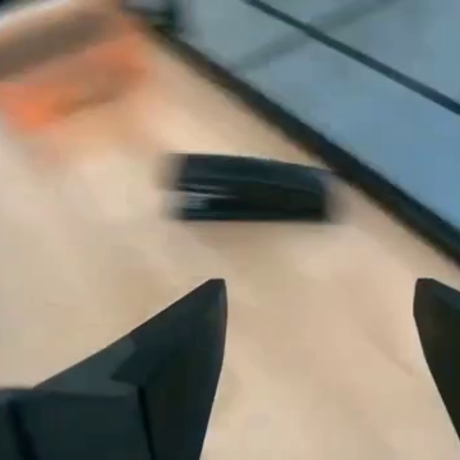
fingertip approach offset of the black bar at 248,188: 10.1 in
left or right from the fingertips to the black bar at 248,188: left
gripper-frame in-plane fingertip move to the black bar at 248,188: 1.8 in to the left, 1.5 in down
